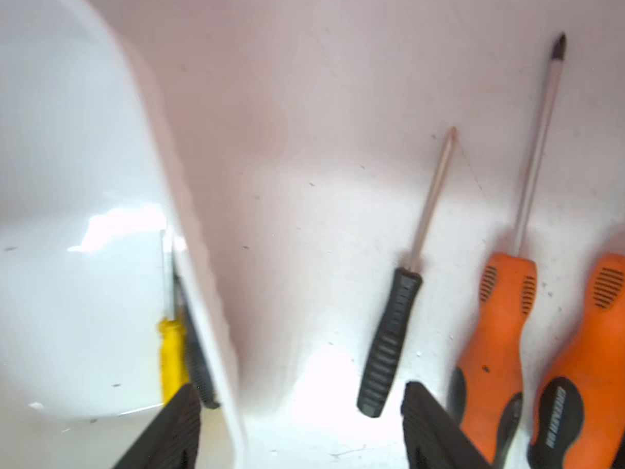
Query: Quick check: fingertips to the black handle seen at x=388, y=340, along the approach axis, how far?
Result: 6.4 centimetres
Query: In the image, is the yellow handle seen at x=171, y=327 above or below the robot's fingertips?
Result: above
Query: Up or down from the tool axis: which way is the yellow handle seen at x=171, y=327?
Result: down
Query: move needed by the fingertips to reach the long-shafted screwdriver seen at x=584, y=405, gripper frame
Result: right by 11.2 centimetres; down by 4.5 centimetres; forward by 3.1 centimetres
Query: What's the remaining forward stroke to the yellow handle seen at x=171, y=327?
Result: 8.4 centimetres
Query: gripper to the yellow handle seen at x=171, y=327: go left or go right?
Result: left
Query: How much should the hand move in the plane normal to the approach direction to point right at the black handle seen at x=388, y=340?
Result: right by 3.8 centimetres; down by 4.6 centimetres
